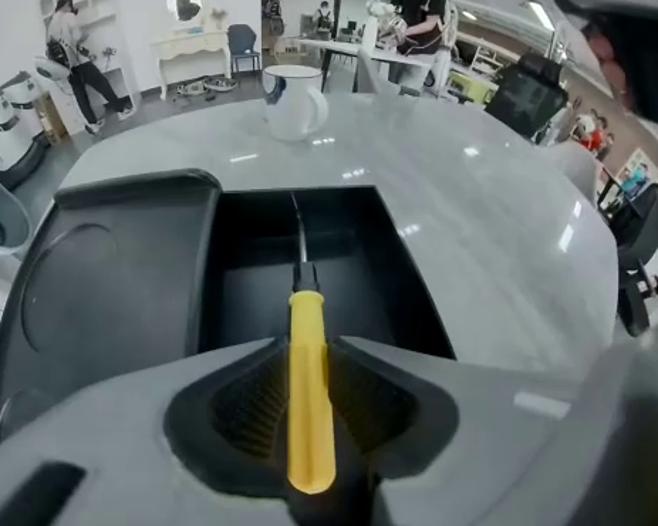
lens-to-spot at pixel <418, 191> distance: 25.3 centimeters
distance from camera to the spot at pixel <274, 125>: 24.7 centimeters
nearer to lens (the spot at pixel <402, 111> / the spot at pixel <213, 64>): The spot at pixel <402, 111>
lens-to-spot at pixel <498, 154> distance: 37.7 centimeters
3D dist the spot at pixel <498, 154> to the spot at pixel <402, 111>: 23.6 centimeters
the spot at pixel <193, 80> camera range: 202.0 centimeters
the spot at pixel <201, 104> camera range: 178.4 centimeters
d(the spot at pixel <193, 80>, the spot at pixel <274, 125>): 346.9 centimeters
